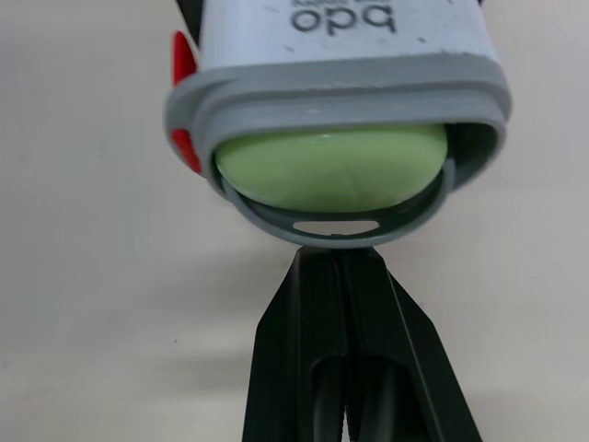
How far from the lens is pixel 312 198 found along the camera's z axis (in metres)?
0.072

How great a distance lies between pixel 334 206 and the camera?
0.073m

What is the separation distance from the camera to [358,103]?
6.2 centimetres

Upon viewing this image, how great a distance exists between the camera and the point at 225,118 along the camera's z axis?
0.063 meters

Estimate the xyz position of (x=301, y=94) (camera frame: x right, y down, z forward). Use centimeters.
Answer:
(0.1, -2.2, 6.2)

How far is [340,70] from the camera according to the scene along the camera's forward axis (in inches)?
2.47

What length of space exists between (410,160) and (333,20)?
3.0 cm

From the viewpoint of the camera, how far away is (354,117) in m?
0.062

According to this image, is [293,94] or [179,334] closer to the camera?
[293,94]

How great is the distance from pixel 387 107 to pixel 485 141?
0.96 inches

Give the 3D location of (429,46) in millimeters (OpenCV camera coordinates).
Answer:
(24, -32, 65)

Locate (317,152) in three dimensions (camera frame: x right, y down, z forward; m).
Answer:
(0.004, -0.013, 0.066)

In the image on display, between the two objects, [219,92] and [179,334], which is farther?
[179,334]

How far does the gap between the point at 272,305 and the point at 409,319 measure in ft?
0.089

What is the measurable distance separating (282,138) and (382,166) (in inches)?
0.77

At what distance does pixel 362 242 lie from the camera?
7.7cm

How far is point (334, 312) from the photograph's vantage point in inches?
2.56

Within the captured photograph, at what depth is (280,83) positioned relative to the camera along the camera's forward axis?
6.2 centimetres
